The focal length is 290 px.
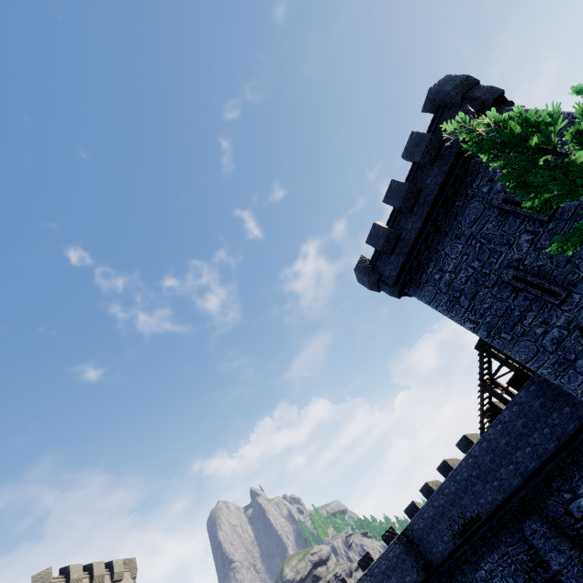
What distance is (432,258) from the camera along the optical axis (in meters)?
16.1

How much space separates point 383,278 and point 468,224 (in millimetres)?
5284

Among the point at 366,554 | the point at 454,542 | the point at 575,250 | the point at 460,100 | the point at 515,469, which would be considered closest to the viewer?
the point at 575,250

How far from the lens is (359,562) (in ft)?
81.4

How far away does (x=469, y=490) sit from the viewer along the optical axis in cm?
1798

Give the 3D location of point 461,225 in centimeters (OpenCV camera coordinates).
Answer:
(859, -336, 1488)

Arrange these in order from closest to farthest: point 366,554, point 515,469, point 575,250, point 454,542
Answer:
point 575,250, point 515,469, point 454,542, point 366,554

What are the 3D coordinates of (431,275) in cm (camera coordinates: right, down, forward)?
(771, -87, 1614)

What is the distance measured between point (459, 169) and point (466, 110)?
2.65m

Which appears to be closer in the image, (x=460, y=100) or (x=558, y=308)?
(x=558, y=308)

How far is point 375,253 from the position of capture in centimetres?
1842

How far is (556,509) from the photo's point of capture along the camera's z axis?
15221mm

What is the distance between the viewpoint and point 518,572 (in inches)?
654

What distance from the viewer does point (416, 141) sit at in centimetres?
1549

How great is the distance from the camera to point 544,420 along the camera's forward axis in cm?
1506

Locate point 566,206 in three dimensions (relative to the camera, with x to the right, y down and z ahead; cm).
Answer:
(1106, -344, 1182)

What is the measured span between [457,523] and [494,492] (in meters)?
3.73

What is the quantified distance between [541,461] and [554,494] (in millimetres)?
1782

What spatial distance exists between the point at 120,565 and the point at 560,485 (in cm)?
4106

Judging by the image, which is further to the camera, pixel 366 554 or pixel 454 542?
pixel 366 554

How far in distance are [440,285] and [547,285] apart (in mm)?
4449

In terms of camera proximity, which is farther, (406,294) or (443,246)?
(406,294)

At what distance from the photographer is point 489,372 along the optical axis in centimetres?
1902
